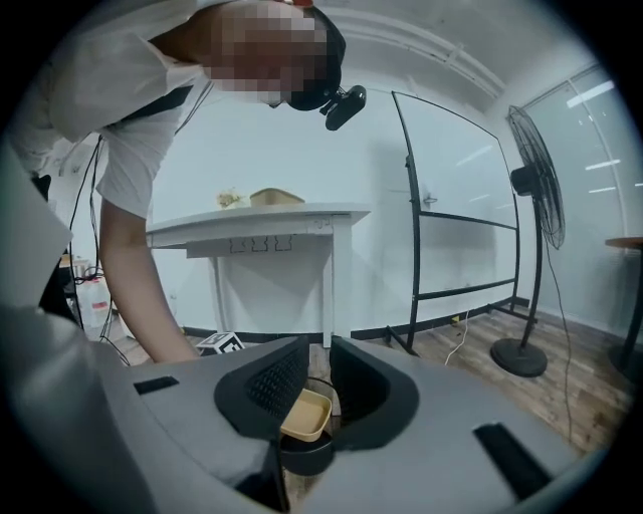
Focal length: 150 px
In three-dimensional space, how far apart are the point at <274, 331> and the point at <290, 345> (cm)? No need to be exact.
105
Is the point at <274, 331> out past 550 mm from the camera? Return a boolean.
True
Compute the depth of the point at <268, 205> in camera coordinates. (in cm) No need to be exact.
36
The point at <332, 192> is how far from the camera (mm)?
960
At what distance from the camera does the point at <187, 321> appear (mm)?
970
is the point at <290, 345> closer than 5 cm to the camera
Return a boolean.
False
